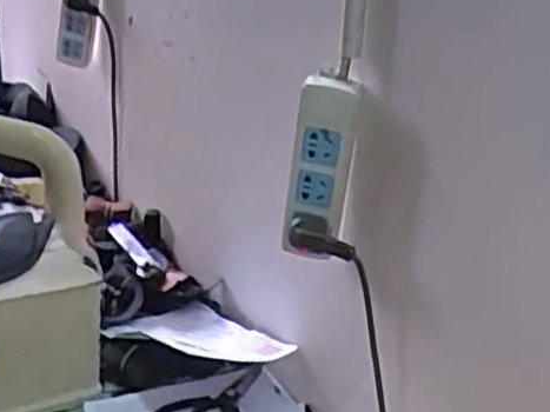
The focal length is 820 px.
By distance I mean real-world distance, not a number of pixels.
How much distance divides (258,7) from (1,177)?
1.413ft

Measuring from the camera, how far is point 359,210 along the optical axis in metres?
0.731

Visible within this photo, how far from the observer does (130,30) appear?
1.155m

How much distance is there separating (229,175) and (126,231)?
18.0cm

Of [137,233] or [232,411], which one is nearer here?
[232,411]

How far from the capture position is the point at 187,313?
1009 mm

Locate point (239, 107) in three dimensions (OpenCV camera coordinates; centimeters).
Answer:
(-4.6, -12.9, 108.3)

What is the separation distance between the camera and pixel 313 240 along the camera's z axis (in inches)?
28.96

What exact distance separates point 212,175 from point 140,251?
0.197 m

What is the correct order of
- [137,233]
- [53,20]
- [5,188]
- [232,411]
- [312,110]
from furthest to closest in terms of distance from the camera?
[53,20] > [137,233] > [5,188] > [232,411] > [312,110]

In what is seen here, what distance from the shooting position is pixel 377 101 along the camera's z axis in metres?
0.736

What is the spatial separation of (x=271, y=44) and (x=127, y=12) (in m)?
0.335

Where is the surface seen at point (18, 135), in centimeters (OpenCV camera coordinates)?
(-29.1, -7.9, 94.1)

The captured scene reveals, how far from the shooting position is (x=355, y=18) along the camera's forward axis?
0.788 meters

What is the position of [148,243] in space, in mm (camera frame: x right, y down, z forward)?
(-173, 51, 1136)

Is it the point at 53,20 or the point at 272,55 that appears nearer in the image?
the point at 272,55

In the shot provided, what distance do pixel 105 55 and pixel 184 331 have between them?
19.15 inches

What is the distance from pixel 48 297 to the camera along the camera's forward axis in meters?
0.820

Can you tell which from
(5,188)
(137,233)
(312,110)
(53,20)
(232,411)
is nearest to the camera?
(312,110)

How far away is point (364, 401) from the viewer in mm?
813

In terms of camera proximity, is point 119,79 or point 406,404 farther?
point 119,79

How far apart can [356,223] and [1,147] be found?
442mm

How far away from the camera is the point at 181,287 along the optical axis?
1064 millimetres
